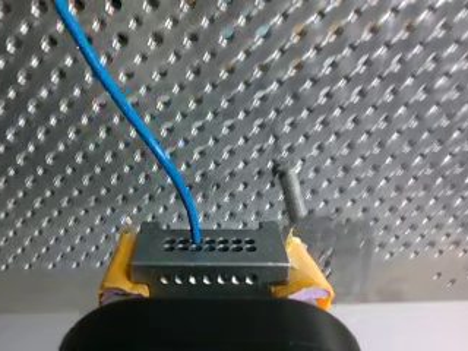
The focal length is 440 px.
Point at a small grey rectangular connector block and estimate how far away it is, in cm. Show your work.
Location: (233, 266)
Edges: (132, 259), (287, 259)
Apparent span = 287 − 132 = 155 px
Real span ≈ 4.1 cm
Depth = focal length × real span ÷ apparent span = 440 × 4.1 ÷ 155 = 11.6 cm
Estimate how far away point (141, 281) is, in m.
0.116
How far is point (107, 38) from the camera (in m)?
0.249
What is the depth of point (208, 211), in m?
0.335
